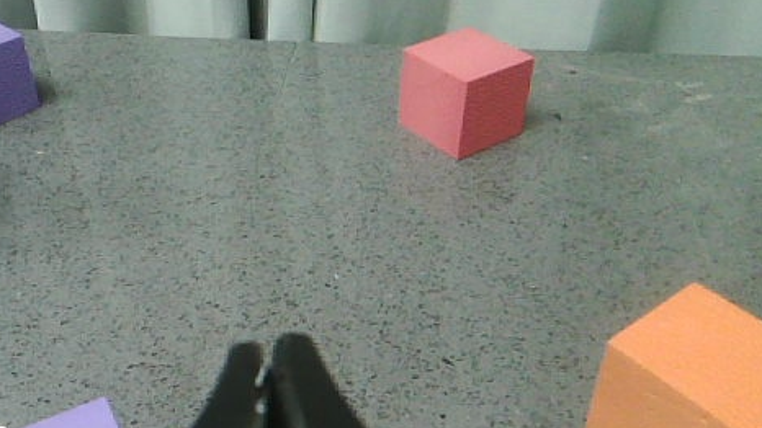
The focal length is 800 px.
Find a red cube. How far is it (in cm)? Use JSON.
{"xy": [463, 77], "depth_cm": 50.9}
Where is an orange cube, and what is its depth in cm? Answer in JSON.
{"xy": [692, 412], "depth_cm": 29.6}
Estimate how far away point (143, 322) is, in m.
0.421
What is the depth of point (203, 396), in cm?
38.0
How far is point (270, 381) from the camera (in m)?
0.099
